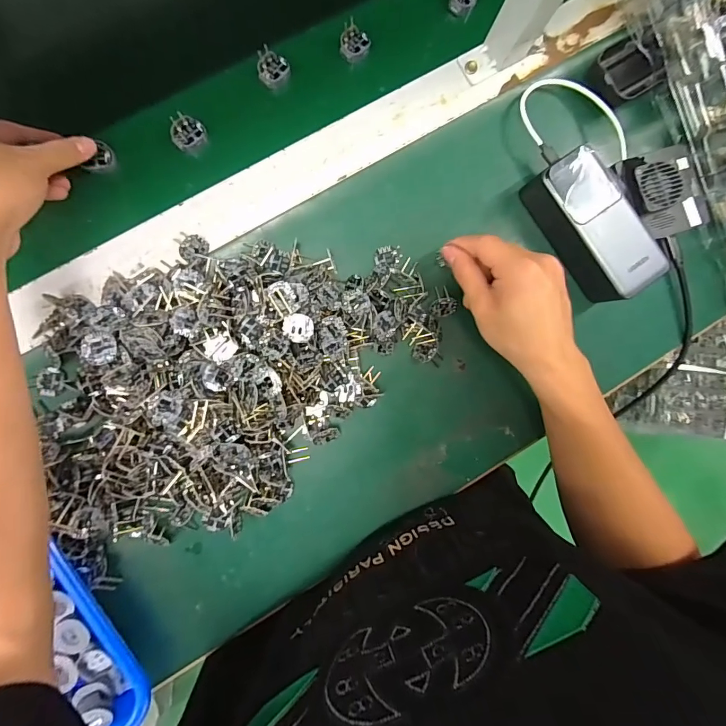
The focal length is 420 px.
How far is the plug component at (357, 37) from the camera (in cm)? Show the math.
Endpoints: (344, 28), (368, 54)
True span ≈ 3.3 cm
Apparent span = √((368 - 344)² + (54 - 28)²) = 35 px
Depth = focal length × true span / apparent span = 420 × 3.3 / 35 = 39.6 cm
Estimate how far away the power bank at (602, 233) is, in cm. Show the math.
Endpoints: (549, 165), (636, 295)
True span ≈ 14.0 cm
Apparent span = √((636 - 549)² + (295 - 165)²) = 156 px
Depth = focal length × true span / apparent span = 420 × 14.0 / 156 = 37.7 cm
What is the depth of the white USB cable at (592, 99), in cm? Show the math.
Endpoints: (518, 111), (619, 122)
True span ≈ 9.5 cm
Apparent span = √((619 - 518)² + (122 - 111)²) = 102 px
Depth = focal length × true span / apparent span = 420 × 9.5 / 102 = 39.1 cm
